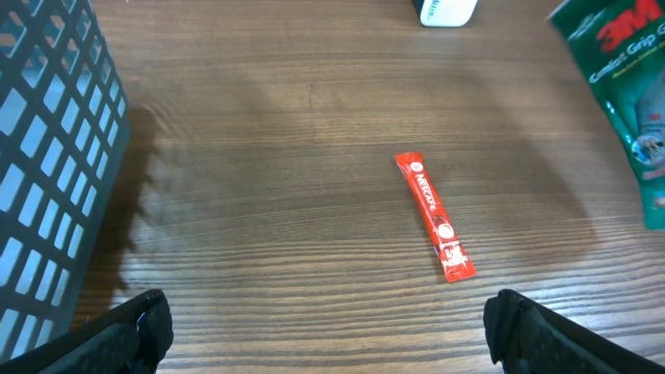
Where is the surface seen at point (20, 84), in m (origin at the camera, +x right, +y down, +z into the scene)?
(-0.183, -0.061, 0.196)

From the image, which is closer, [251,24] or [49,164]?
[49,164]

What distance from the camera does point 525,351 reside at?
0.08 m

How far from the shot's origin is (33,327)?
0.737ft

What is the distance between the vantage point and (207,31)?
1.566ft

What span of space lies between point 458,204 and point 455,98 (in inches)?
6.70

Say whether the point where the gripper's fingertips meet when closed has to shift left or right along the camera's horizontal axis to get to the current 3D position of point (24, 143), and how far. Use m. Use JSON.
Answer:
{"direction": "left", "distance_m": 0.186}

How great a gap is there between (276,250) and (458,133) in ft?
0.91

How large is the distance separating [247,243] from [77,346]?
27.5 cm

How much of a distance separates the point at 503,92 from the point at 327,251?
0.36 m

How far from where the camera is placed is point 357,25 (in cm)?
52.4

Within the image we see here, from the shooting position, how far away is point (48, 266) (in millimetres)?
236

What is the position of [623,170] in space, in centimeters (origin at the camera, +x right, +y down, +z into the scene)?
(38.8, -2.3, 44.4)

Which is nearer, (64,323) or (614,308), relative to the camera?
(64,323)

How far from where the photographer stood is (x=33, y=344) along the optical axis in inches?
8.89

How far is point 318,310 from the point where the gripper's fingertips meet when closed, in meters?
0.23

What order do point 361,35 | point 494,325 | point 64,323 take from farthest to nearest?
1. point 361,35
2. point 64,323
3. point 494,325

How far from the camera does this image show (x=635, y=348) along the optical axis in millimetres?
332

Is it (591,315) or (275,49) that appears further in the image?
(275,49)

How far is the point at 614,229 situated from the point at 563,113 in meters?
0.18

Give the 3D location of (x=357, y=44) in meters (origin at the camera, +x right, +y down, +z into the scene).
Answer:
(0.037, -0.216, 0.503)

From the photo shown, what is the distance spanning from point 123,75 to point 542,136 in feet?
1.82

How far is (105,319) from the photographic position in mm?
73

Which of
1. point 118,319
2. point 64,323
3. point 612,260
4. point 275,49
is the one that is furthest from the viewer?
point 275,49

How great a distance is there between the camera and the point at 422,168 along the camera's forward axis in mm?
393

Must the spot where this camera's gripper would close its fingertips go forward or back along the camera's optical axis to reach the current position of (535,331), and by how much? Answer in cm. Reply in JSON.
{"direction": "back", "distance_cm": 1.9}

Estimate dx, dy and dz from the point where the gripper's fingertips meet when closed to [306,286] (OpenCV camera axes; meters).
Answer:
(-0.025, 0.060, 0.227)
